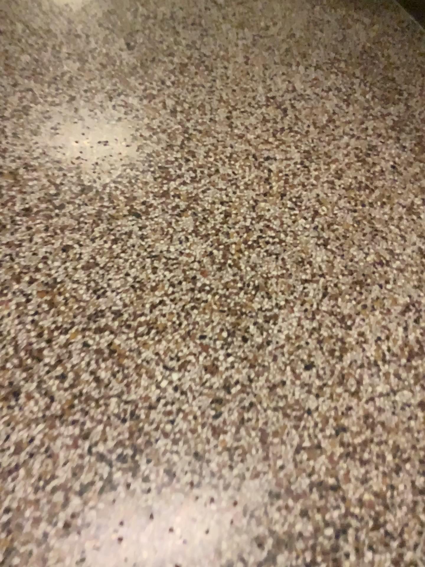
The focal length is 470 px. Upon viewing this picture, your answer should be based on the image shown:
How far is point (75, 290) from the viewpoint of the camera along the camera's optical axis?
52.3 inches

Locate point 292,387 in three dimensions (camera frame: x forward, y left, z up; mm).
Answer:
(1216, -210, -287)

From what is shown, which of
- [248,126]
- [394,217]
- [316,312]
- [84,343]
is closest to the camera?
[84,343]

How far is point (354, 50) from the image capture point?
2275 mm

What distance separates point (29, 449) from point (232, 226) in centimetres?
88

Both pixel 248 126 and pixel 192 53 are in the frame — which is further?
pixel 192 53

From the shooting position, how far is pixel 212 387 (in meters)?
1.20

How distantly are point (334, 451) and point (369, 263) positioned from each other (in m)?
0.63

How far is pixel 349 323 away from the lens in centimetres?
135

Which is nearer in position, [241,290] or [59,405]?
[59,405]

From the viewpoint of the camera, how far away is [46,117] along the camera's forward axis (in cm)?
176

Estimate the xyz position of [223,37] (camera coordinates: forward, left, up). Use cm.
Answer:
(223, -6, 115)

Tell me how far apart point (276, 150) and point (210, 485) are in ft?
4.00

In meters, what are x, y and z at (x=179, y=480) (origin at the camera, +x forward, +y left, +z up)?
(1.06, 0.07, -0.46)

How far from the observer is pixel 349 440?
1146mm

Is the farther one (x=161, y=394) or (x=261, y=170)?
(x=261, y=170)

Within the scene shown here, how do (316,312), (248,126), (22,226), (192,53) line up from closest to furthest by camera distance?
1. (316,312)
2. (22,226)
3. (248,126)
4. (192,53)

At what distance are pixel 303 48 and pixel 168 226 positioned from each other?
1.32 m

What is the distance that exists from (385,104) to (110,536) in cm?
193

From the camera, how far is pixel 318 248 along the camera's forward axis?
151cm

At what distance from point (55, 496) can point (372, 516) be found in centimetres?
71

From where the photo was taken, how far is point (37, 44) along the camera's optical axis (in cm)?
205

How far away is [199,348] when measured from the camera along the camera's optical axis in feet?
4.13
